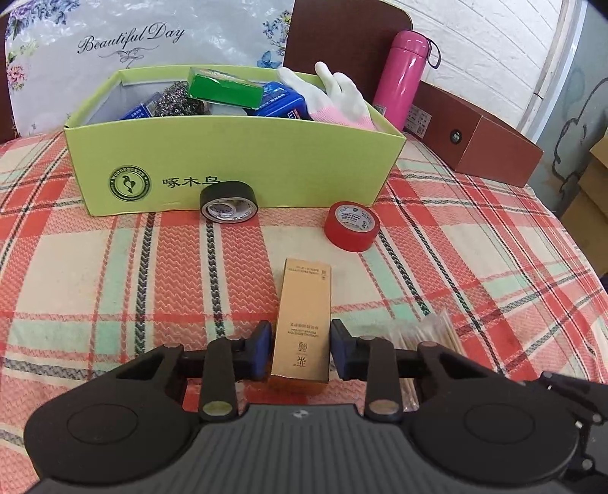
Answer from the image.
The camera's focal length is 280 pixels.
For a narrow frame that holds only half the photo, right or left, which half should go in so the part of the light green cardboard box seen at [140, 165] is excluded? Answer in JSON.
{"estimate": "right"}

If the camera were centred on the red tape roll seen at [351, 225] and should pan to centre the black tape roll seen at [228, 201], which pan direction would be an error, left or right? Answer in JSON.
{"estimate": "right"}

